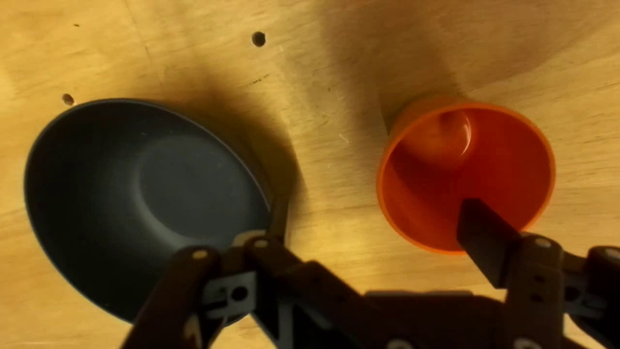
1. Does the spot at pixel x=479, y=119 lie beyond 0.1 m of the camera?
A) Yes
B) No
A
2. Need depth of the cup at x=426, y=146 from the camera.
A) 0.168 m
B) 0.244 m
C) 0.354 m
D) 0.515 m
B
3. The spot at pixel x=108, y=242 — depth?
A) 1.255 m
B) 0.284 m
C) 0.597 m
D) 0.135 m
B
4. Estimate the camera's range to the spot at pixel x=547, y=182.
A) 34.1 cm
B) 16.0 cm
B
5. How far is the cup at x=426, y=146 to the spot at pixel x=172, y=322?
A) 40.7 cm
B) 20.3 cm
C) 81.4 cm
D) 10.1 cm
B
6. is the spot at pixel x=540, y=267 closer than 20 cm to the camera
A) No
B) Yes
B
